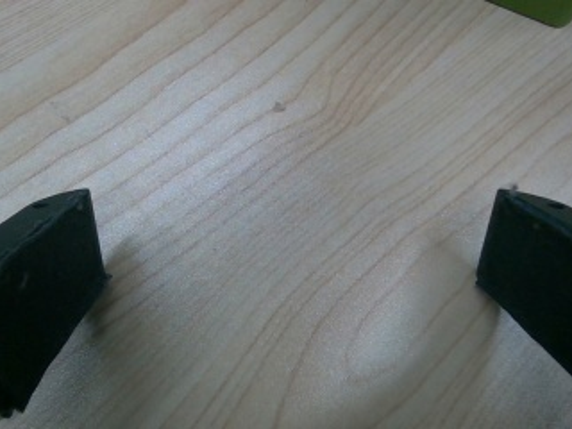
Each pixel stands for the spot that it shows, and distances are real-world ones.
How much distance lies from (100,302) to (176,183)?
0.04m

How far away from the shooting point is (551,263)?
7.2 cm

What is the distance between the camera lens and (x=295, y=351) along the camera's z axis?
90 millimetres

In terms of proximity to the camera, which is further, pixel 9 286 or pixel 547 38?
pixel 547 38

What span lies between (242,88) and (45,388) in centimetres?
9.4

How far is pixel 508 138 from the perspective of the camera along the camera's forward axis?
4.62 inches

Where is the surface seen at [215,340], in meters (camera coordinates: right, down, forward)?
(-0.017, 0.030, 0.090)

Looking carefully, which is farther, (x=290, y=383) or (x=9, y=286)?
(x=290, y=383)

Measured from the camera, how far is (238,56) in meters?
0.12

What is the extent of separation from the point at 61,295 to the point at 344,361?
62 millimetres

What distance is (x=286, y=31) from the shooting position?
12.7 centimetres

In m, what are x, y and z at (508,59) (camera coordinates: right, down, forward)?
(0.072, -0.050, 0.129)

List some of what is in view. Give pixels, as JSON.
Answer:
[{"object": "green box", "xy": [537, 8]}]

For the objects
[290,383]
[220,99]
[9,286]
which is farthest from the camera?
[220,99]

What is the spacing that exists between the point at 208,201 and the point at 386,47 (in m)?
0.08

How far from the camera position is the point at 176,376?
0.283 feet

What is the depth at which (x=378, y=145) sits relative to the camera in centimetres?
11.3

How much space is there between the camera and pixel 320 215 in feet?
0.34
